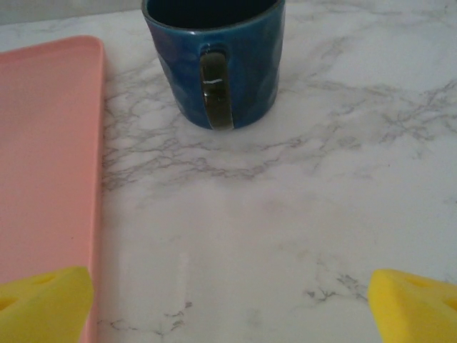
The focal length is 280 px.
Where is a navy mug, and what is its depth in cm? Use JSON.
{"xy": [219, 46], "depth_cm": 15.2}
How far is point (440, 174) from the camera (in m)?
0.181
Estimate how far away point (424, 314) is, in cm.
6.8
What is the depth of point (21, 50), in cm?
29.5
